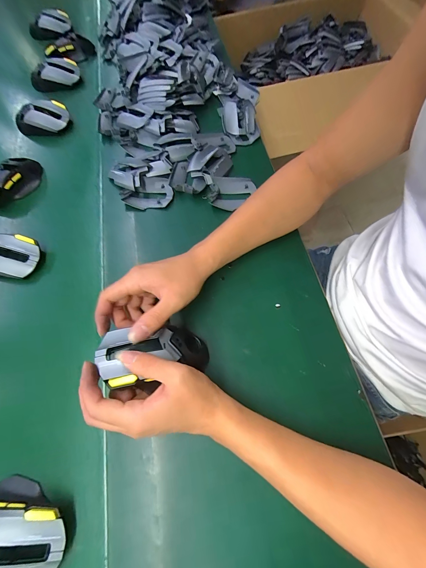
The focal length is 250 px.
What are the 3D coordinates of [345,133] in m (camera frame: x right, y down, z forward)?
(0.159, -0.181, 0.298)

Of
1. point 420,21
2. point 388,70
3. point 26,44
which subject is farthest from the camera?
point 26,44

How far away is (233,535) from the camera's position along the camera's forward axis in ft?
0.805

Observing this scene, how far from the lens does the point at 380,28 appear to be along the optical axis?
2.562 feet

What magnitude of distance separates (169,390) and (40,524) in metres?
0.183

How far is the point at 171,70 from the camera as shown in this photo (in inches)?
18.74

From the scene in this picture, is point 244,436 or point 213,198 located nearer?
point 244,436

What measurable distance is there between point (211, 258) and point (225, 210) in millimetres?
134

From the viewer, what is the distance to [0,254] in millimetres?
358

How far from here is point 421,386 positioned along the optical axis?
32.7 centimetres

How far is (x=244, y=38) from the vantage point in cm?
76.0

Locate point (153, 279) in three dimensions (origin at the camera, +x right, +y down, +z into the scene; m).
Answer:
(-0.065, -0.005, 0.272)

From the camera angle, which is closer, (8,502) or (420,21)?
(420,21)

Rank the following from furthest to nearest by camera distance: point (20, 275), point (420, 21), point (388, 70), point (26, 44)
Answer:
point (26, 44) → point (20, 275) → point (388, 70) → point (420, 21)

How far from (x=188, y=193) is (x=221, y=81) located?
305 mm

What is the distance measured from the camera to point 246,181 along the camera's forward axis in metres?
0.411

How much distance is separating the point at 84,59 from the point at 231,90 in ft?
1.238

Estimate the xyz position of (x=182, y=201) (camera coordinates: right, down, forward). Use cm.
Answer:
(-5.0, -13.5, 40.7)

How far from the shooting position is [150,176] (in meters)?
0.411

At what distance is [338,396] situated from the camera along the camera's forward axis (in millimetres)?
287

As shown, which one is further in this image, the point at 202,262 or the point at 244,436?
the point at 202,262

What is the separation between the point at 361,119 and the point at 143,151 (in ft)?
1.118
